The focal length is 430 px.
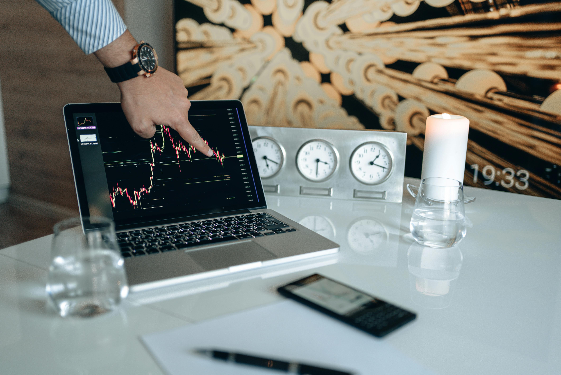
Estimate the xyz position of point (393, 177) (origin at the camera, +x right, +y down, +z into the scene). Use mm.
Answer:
(292, -27, 1121)

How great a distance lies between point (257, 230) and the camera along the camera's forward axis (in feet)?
2.80

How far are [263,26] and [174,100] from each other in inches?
29.2

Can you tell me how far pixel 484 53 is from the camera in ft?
4.17

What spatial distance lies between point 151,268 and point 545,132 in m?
1.16

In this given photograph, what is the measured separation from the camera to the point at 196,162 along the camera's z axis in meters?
0.98

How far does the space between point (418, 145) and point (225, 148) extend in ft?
2.30

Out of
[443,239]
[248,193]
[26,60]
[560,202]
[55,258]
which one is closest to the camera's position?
[55,258]

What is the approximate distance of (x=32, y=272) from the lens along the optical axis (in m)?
0.68

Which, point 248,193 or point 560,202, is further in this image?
point 560,202

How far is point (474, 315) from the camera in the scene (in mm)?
594

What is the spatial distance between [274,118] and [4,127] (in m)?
2.33

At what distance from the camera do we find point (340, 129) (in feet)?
3.71

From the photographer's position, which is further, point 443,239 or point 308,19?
point 308,19

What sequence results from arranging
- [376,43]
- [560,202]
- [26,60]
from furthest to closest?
[26,60], [376,43], [560,202]

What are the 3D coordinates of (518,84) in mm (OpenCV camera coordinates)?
(686, -296, 1251)

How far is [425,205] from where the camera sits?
0.85 m

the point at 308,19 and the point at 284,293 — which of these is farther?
the point at 308,19

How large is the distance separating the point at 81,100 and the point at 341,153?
1.76 meters

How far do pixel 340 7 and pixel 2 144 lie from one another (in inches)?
105

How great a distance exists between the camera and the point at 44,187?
9.14ft

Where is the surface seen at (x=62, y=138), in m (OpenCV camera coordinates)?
(-1.31, -0.29, 2.61)

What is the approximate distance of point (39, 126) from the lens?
106 inches
